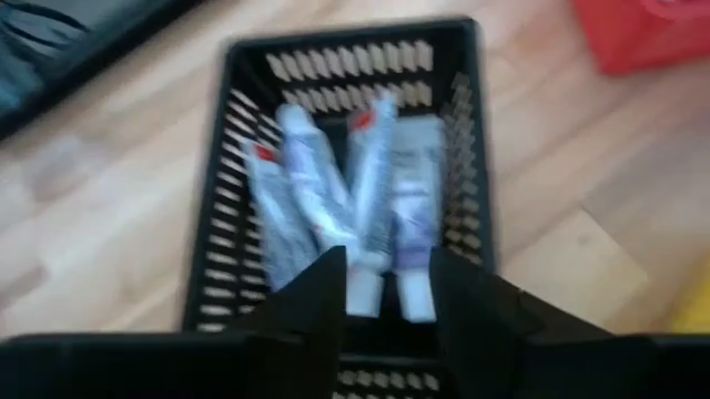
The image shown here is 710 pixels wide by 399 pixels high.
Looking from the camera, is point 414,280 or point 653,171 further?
point 653,171

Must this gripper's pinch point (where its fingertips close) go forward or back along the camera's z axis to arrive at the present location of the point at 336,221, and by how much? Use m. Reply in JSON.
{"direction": "forward", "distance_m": 0.048}

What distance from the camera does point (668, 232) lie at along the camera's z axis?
158 mm

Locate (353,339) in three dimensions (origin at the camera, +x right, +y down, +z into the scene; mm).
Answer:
(-2, 62, 162)

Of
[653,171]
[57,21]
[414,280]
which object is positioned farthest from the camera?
[57,21]

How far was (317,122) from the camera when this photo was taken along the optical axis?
0.653 feet

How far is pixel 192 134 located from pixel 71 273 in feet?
0.339

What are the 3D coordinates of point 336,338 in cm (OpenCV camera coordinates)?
(-0.5, 3.3, 8.7)

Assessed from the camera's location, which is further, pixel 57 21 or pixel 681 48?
pixel 57 21

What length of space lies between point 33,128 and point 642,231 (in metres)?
0.357

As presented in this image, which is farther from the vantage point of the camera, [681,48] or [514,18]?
[514,18]

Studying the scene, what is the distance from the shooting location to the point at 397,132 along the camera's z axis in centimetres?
18.1

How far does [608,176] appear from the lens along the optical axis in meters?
0.169

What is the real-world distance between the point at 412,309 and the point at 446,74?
0.105 metres

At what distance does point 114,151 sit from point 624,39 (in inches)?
10.94

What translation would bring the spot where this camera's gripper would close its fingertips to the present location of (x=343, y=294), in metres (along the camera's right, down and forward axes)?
(-0.014, 0.005, -0.017)

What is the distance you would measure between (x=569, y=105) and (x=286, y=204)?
0.150m

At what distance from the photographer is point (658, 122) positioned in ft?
0.566

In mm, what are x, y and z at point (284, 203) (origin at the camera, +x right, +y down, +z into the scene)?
(-33, 0, 164)

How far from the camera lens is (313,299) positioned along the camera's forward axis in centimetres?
7.1

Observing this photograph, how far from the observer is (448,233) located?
154 millimetres

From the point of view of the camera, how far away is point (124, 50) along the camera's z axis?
0.238 m

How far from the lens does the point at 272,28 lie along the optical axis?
0.747ft

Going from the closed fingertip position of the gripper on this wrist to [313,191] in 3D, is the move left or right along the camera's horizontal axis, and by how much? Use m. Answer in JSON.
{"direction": "left", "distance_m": 0.030}

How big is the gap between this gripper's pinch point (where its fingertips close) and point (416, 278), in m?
0.040

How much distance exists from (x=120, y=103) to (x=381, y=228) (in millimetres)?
195

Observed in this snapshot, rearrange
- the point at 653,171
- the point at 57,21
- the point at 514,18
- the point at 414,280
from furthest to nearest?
the point at 57,21 → the point at 514,18 → the point at 653,171 → the point at 414,280
